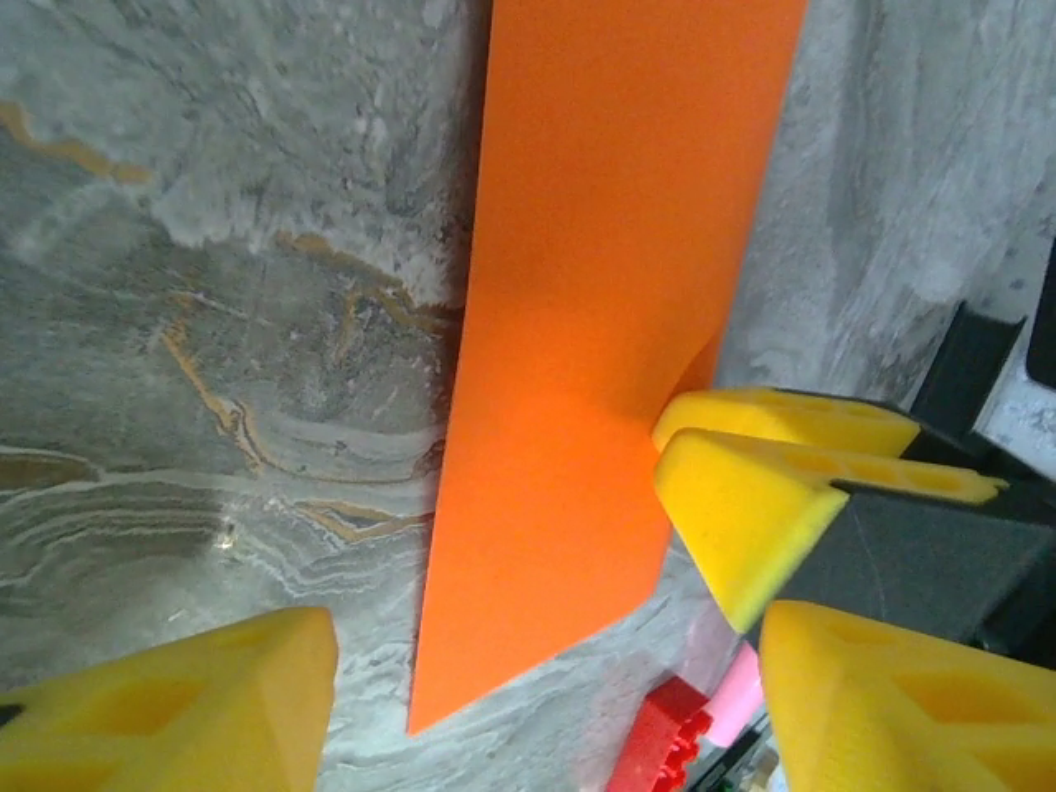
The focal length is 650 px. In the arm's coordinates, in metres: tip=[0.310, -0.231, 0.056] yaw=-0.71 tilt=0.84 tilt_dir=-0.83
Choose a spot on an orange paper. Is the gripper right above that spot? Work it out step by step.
Orange paper: pixel (632, 111)
Going straight down, the gripper lands at: (375, 511)
Gap right in the image ≈ 0.065 m
Gap up in the image ≈ 0.061 m
Image right, in the arm's axes = (cos(yaw), sin(yaw)) = (cos(-0.71), sin(-0.71)) = (0.758, -0.652)
Image up, in the arm's axes = (-sin(yaw), cos(yaw)) = (0.652, 0.758)
Move = gap right * image right + gap up * image up = 0.065 * (0.758, -0.652) + 0.061 * (0.652, 0.758) = (0.089, 0.004) m
Goal = tip + move = (0.310, -0.231) + (0.089, 0.004) = (0.399, -0.227) m
Distance to move = sqrt(0.089^2 + 0.004^2) = 0.089 m
Lined up (within 0.02 m)? 0.089 >= 0.02, so no
